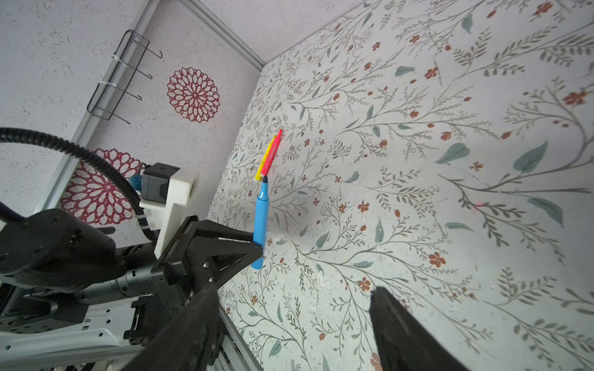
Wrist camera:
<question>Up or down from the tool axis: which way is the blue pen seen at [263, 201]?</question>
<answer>Down.</answer>
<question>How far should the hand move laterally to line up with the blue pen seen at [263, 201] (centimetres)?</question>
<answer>3.3 cm left.</answer>
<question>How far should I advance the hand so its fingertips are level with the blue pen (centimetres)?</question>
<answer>13.6 cm.</answer>
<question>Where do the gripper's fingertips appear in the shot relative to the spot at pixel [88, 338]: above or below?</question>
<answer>Above.</answer>
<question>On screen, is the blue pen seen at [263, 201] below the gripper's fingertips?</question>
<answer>No.</answer>
